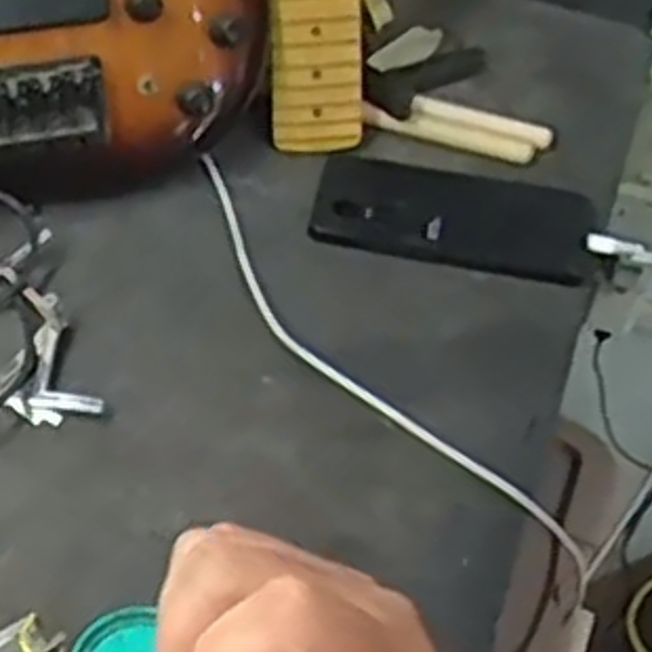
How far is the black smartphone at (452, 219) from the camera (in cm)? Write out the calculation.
Edges: (314, 198), (586, 243)
Actual size parallel to the image plane ≈ 16.9 cm
Apparent size = √((586 - 314)² + (243 - 198)²) = 276 px
Focal length ≈ 1220 px
Distance from the camera = focal length × actual size / apparent size = 1220 × 16.9 / 276 = 74.7 cm
